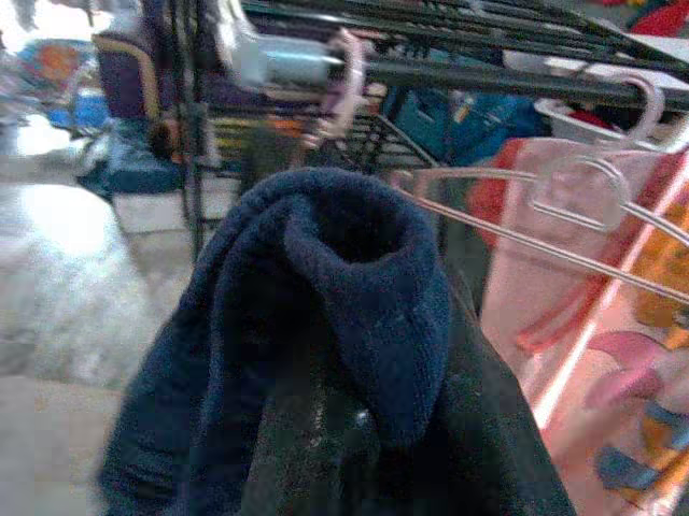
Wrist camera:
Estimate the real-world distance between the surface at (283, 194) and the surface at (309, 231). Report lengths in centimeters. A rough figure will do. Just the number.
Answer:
1
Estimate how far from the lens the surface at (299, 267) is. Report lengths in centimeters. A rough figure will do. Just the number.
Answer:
6
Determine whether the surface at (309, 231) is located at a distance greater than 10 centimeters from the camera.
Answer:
No
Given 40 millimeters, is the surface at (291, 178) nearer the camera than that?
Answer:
No
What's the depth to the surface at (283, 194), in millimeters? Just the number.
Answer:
71
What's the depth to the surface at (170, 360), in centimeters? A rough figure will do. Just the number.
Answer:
9
